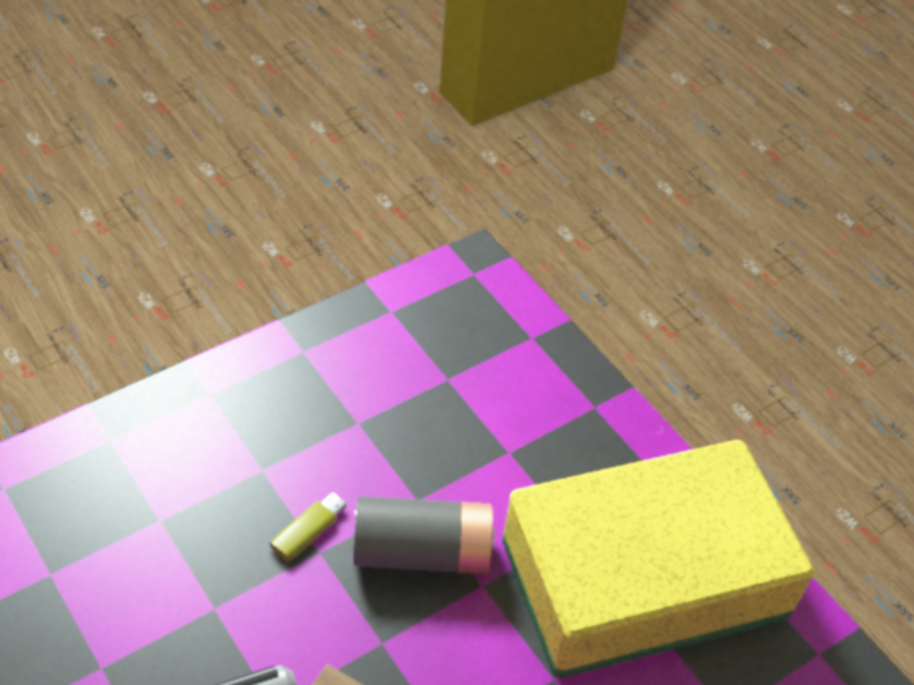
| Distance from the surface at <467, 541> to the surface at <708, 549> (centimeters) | 8.6 |
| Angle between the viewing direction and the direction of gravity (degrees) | 40 |
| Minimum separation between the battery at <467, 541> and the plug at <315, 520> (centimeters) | 0.8 |
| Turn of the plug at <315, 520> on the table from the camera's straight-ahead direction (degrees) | 36 |
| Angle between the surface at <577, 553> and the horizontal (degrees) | 0 |
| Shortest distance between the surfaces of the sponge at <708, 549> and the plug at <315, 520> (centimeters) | 6.1 |
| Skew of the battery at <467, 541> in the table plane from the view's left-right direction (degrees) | 1 |
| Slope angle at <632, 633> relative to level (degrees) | 90 |
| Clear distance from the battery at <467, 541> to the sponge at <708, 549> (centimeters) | 0.5 |
